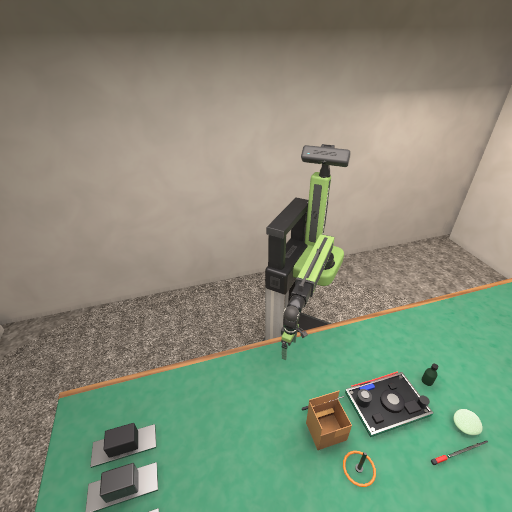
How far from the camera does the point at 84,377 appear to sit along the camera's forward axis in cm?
250.6

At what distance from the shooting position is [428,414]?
142.5cm

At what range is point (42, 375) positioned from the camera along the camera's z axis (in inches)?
99.44

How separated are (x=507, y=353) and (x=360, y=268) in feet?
6.223

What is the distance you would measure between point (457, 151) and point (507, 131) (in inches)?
16.95

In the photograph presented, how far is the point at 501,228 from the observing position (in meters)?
3.347

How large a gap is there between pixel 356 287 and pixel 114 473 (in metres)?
2.680

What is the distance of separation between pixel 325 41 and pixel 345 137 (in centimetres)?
79.1

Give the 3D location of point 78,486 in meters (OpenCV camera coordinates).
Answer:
(-0.696, 0.904, 1.245)

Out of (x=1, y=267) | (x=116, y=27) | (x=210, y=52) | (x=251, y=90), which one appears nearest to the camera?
(x=116, y=27)

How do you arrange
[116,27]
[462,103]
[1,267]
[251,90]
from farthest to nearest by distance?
[462,103] > [1,267] > [251,90] > [116,27]

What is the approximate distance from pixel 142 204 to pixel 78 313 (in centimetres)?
129.4

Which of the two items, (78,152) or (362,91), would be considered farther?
(362,91)

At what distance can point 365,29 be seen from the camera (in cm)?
243.2

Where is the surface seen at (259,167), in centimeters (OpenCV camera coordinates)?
(3.1, -78.6, 282.2)

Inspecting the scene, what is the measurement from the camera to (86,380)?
2484mm

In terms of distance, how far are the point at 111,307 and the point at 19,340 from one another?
78.0 cm

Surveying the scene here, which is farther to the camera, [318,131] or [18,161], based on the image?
[318,131]

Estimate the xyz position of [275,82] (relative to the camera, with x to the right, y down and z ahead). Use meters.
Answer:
(0.151, -1.344, 2.461)

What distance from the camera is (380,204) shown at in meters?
3.478

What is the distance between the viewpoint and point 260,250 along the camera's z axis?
132.17 inches

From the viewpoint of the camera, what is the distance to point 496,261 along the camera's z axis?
3.467 m

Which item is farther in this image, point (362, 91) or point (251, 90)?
point (362, 91)
